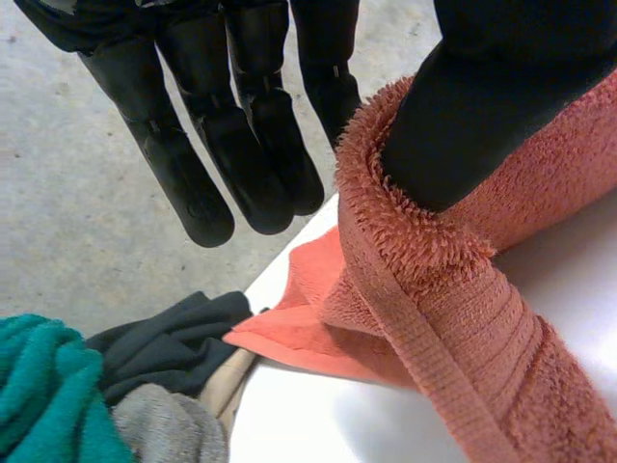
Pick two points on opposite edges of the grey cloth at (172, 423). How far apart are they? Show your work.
Actual span ≈ 7.5 cm
Edge pixels: (116, 423), (219, 423)
Apparent span = 219 - 116 = 103 px
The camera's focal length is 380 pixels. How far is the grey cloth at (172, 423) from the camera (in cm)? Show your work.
Distance = focal length * actual span / apparent span = 380 * 7.5 / 103 = 27.7 cm
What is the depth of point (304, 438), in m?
0.23
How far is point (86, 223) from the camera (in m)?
0.56
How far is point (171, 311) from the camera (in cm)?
40.8
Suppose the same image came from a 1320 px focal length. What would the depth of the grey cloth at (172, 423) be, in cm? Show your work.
Distance = focal length * actual span / apparent span = 1320 * 7.5 / 103 = 96.1 cm
